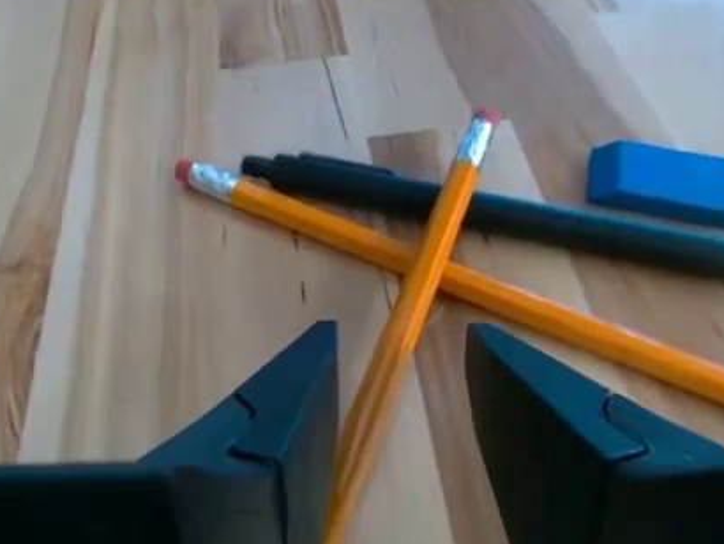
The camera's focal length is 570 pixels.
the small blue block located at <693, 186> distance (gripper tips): 94 millimetres
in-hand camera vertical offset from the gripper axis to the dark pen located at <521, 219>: Up by 10 millimetres
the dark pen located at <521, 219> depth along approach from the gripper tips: 44 millimetres
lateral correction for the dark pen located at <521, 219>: Right by 32 millimetres
